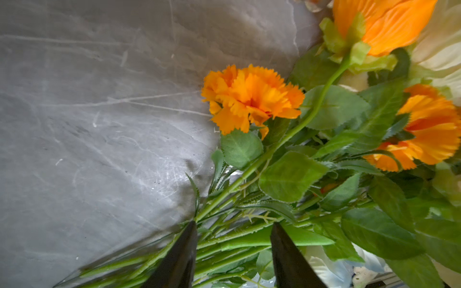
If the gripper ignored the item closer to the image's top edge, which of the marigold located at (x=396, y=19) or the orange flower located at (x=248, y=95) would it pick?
the orange flower

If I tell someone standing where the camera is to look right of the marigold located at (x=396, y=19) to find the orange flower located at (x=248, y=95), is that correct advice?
no

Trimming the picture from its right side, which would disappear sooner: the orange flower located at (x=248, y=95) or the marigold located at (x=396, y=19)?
the marigold

